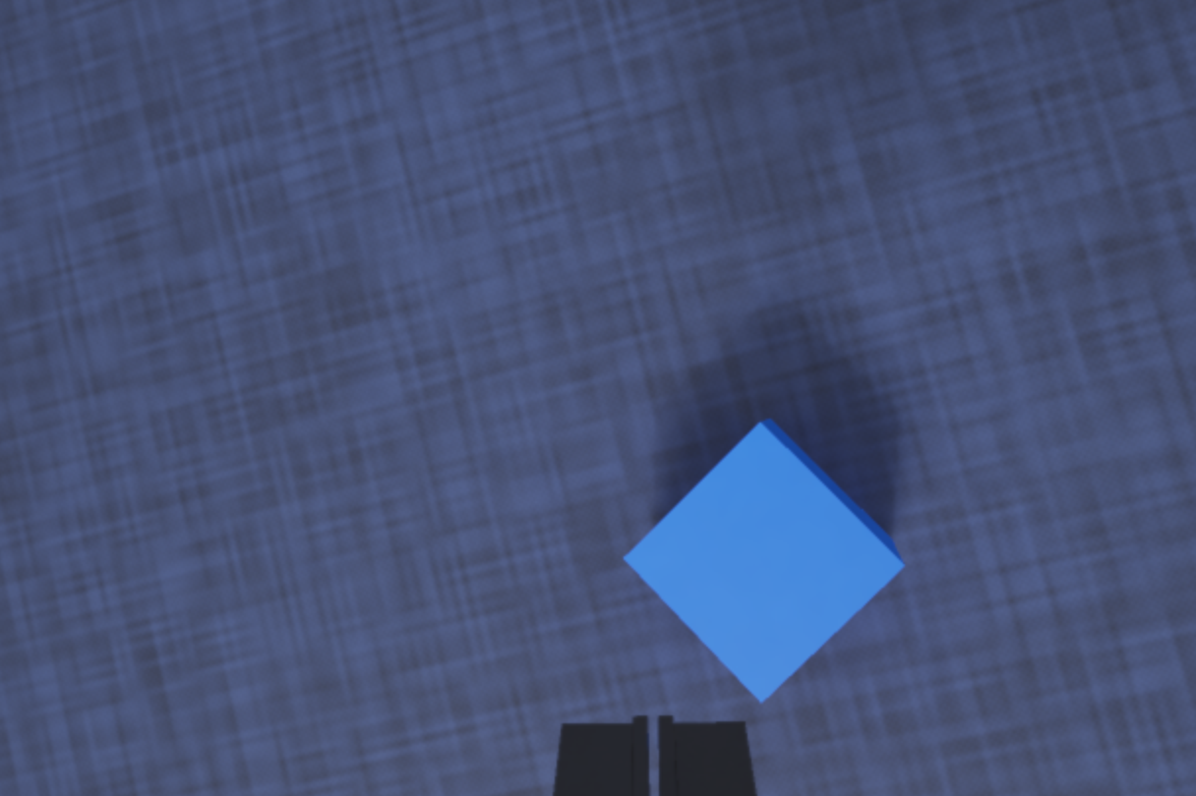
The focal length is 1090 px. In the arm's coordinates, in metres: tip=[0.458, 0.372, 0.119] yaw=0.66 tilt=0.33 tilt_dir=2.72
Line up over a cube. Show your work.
Cube: at (766, 559)
Spot straight below the gripper: (722, 631)
Offset right in the picture ≈ 0.008 m
Offset up in the picture ≈ 0.013 m
Picture right, in the arm's axes = (cos(yaw), sin(yaw)) = (cos(0.66), sin(0.66)) = (0.790, 0.613)
Picture up, in the arm's axes = (-sin(yaw), cos(yaw)) = (-0.613, 0.790)
Move = offset right * picture right + offset up * picture up = 0.008 * (0.790, 0.613) + 0.013 * (-0.613, 0.790) = (-0.002, 0.015) m
Target = tip + move = (0.458, 0.372) + (-0.002, 0.015) = (0.456, 0.387) m
Length of the move = sqrt((-0.002)^2 + 0.015^2) = 0.015 m
Already lined up (within 0.02 m)? 0.015 < 0.02, so yes
